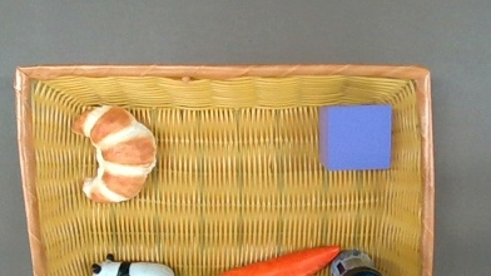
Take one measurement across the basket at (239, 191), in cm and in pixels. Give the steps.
True span ≈ 39.4 cm
Edges: (25, 208), (432, 208)
Span in the image = 432 - 25 = 407 px
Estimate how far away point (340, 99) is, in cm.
50.4
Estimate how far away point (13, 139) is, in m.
0.526
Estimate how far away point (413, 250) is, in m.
0.488
